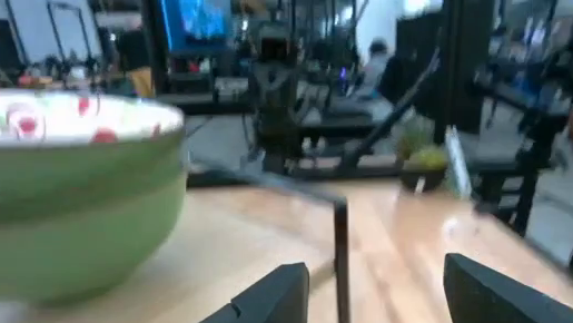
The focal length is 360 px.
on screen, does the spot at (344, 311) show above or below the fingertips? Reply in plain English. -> The spot at (344, 311) appears below the fingertips in the image.
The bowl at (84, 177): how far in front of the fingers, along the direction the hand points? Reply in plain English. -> Roughly 1.9 centimetres.
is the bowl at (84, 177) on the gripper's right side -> No.
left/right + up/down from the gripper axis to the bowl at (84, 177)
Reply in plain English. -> Move 9.7 centimetres to the left and 2.3 centimetres up.
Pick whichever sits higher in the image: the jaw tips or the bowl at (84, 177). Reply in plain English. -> The bowl at (84, 177) is higher in the image.
